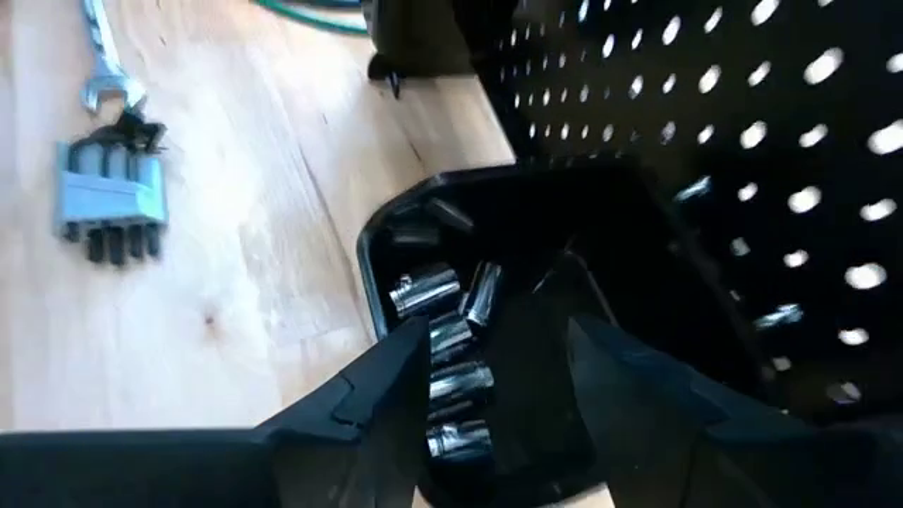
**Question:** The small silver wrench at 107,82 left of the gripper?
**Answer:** yes

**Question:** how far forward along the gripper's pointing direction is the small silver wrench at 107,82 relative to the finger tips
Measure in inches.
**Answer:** 7.0 inches

